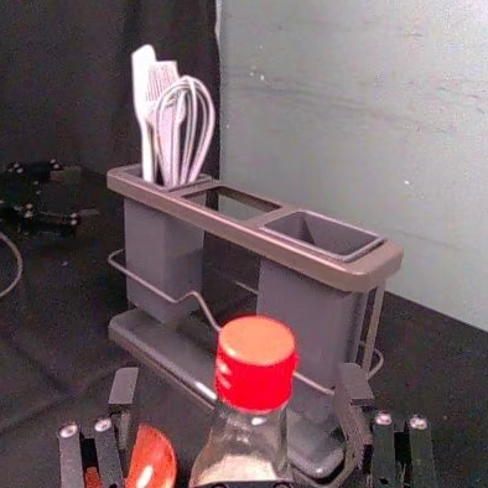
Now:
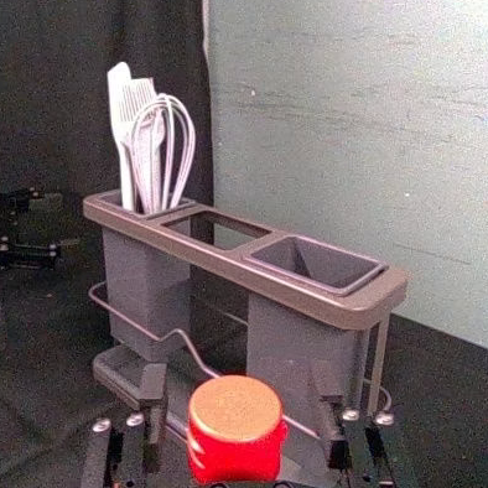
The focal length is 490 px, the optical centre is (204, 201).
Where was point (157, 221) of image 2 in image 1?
[177, 193]
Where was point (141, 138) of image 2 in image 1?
[165, 116]
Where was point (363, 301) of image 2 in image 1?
[363, 267]
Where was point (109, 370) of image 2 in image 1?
[124, 331]
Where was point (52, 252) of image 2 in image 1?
[73, 220]
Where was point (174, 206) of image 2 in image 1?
[192, 180]
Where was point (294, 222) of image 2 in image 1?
[296, 205]
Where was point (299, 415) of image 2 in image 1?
[302, 369]
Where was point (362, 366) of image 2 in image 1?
[358, 326]
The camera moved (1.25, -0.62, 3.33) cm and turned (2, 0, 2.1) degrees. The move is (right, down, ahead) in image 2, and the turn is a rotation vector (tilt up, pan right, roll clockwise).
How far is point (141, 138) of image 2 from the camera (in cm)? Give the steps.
In image 1: (165, 116)
Lens distortion: small
Corrected for the turn = (165, 116) rotated by (-2, 0, -2.1) degrees = (162, 135)
Parallax in x = 162 - 141 = 21 px
Pixels from centre = 162 - 204 = -42 px
Depth = (focal length * move right - pixels from centre * move ahead) / parallax = (490 * 1.25 - (-42) * 3.33) / 21 = (612.5 - (-139.86)) / 21 = 752.36 / 21 = 35.8 cm
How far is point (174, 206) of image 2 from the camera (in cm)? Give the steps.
In image 1: (192, 180)
Lens distortion: small
Corrected for the turn = (192, 180) rotated by (-2, 0, -2.1) degrees = (192, 198)
Parallax in x = 192 - 174 = 18 px
Pixels from centre = 192 - 204 = -12 px
Depth = (focal length * move right - pixels from centre * move ahead) / parallax = (490 * 1.25 - (-12) * 3.33) / 18 = (612.5 - (-39.96)) / 18 = 652.46 / 18 = 36.2 cm
